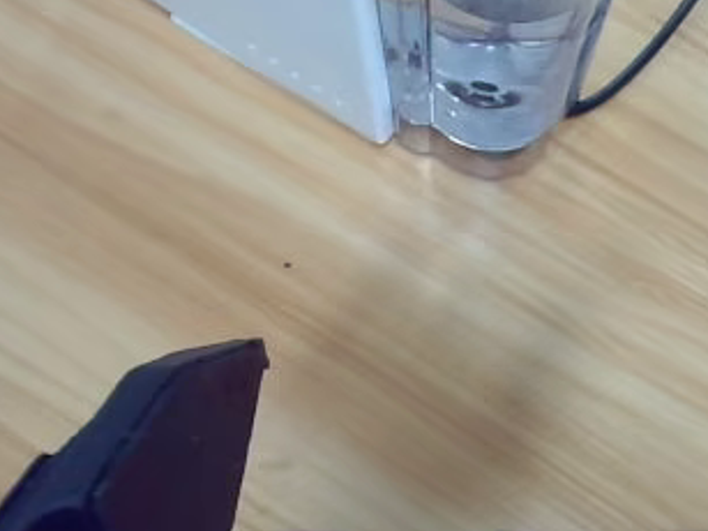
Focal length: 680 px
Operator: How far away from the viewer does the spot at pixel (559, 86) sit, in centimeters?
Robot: Somewhere near 29.0cm.
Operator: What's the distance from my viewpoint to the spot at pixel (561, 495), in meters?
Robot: Its depth is about 0.279m.
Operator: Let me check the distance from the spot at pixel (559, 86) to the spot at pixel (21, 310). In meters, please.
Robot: Straight line: 0.253m.
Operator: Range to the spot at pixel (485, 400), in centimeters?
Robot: It's 29.9cm away.
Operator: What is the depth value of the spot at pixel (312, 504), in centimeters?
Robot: Its depth is about 29.1cm.
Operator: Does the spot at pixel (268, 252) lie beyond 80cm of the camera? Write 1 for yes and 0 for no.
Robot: 0
